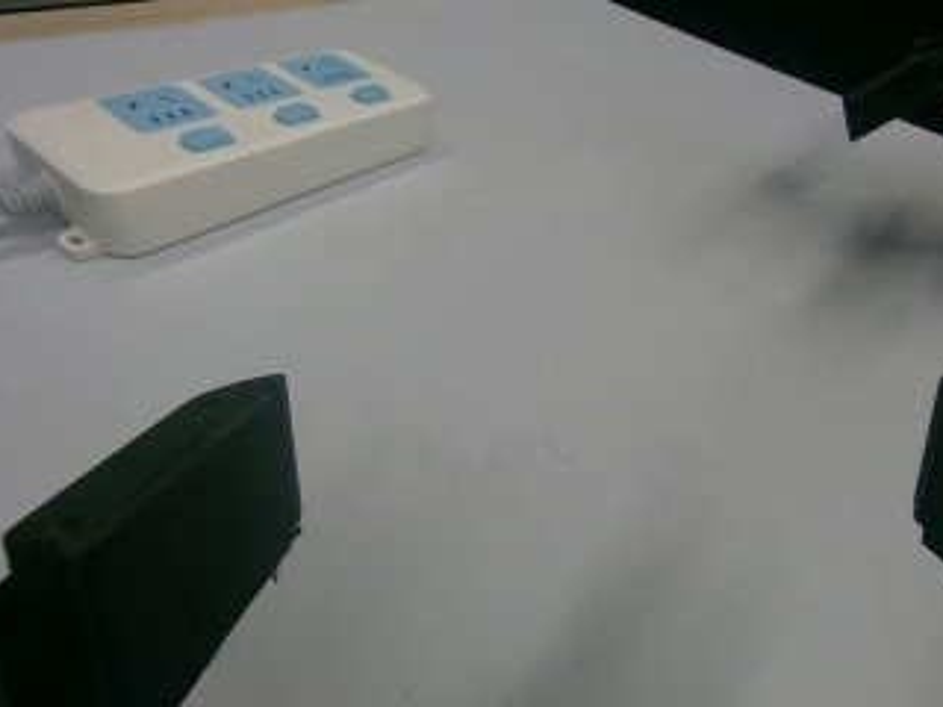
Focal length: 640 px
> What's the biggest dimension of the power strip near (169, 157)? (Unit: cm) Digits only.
15.9
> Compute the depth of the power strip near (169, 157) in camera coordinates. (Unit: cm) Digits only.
23.8
